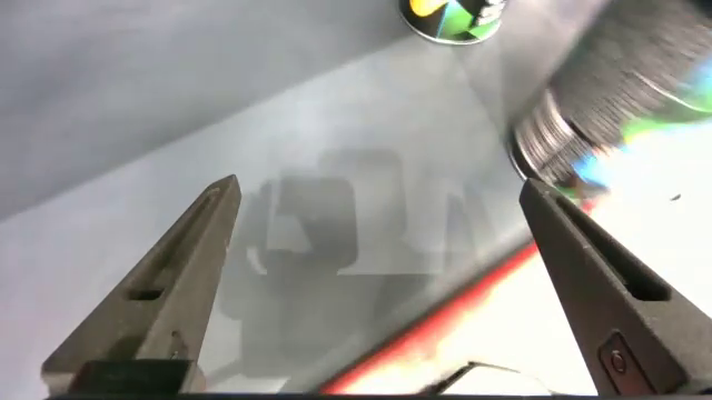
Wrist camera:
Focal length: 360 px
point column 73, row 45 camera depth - 22.5 cm.
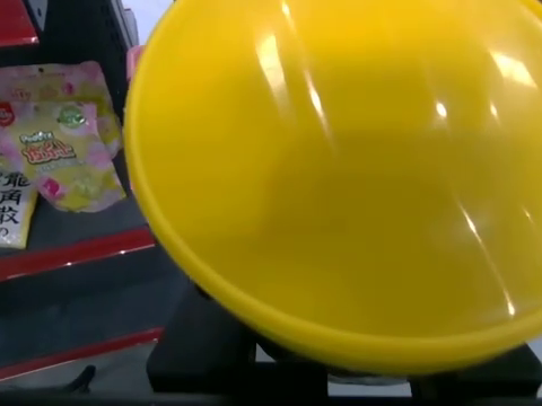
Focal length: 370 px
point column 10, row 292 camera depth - 99.4 cm.
